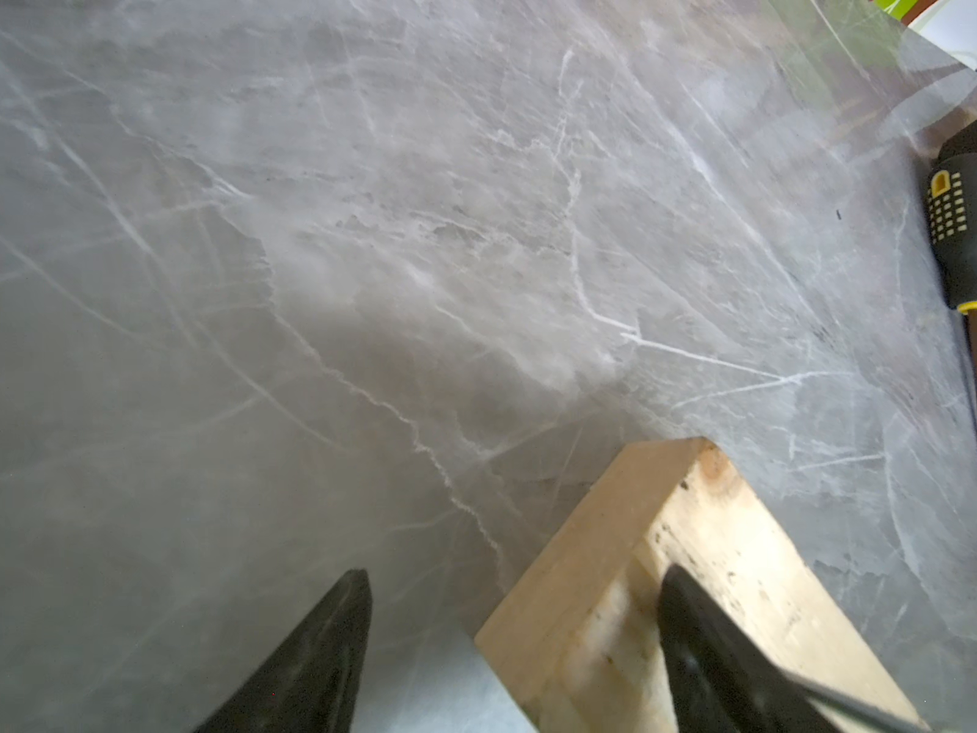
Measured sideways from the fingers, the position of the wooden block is 1.2 centimetres to the right.
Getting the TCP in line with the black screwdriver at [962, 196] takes 27.7 centimetres to the right and 5.9 centimetres up.
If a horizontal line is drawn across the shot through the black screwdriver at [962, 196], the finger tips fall below it.
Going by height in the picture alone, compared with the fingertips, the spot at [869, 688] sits lower.
